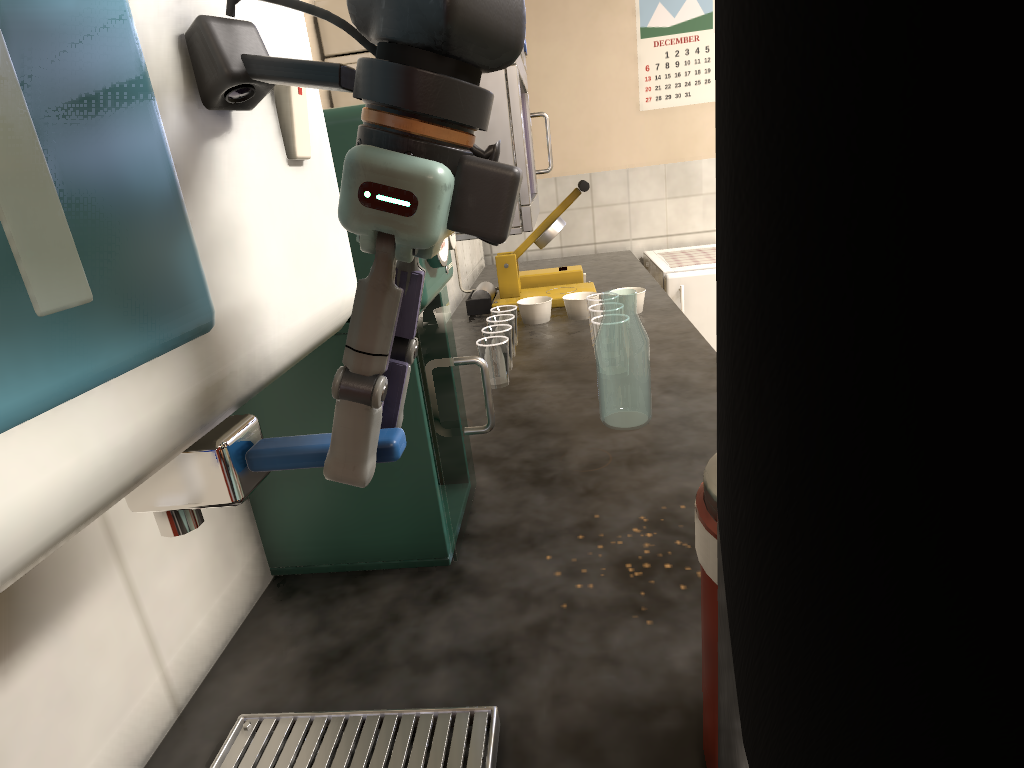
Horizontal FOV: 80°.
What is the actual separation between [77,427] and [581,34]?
262.9 centimetres

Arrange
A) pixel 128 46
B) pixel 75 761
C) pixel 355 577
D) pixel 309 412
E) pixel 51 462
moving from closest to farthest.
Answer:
pixel 51 462 → pixel 128 46 → pixel 75 761 → pixel 309 412 → pixel 355 577

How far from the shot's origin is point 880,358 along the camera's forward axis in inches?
1.42

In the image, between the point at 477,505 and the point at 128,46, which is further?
the point at 477,505

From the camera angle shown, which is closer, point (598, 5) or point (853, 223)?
point (853, 223)

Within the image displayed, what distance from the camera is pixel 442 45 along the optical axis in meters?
0.182

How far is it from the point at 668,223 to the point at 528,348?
4.846 ft

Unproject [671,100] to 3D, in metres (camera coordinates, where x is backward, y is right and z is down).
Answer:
(-2.428, 0.631, -1.121)

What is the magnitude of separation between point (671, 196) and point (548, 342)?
4.742ft

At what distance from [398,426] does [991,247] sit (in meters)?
0.247

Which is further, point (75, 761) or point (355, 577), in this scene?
point (355, 577)

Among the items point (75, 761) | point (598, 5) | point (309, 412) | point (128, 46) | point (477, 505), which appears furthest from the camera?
point (598, 5)

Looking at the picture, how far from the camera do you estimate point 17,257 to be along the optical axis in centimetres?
14.0

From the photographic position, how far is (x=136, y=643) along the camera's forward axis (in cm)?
46.7

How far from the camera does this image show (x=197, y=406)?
0.210m

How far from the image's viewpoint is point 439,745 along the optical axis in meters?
0.426

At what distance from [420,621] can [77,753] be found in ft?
0.861

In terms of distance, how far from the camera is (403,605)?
596 millimetres

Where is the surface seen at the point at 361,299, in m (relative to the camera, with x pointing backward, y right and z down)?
(-0.207, -0.051, -0.029)

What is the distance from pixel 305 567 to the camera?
0.660 meters

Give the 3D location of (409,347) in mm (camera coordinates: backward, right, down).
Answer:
(-259, -43, -15)

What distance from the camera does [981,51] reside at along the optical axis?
0.032 metres
